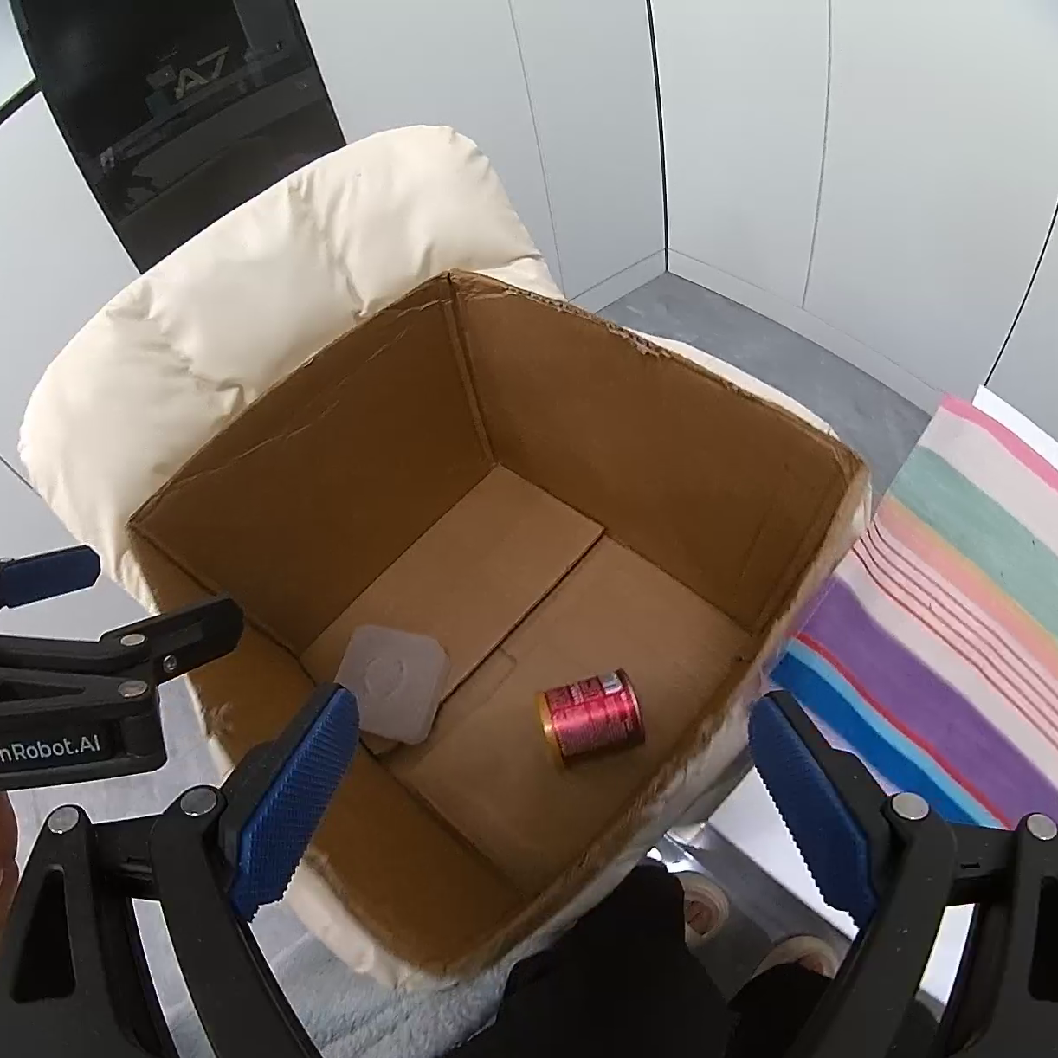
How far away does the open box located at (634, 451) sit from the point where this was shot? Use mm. 337 mm
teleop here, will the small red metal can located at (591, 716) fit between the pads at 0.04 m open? no
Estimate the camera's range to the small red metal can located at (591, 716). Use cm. 32.0 cm
